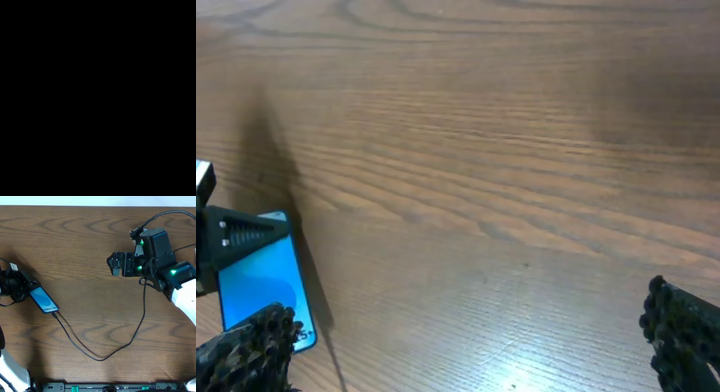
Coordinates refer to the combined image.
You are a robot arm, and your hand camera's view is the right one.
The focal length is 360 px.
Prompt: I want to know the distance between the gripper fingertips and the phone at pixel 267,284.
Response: It measures 30.8 centimetres.

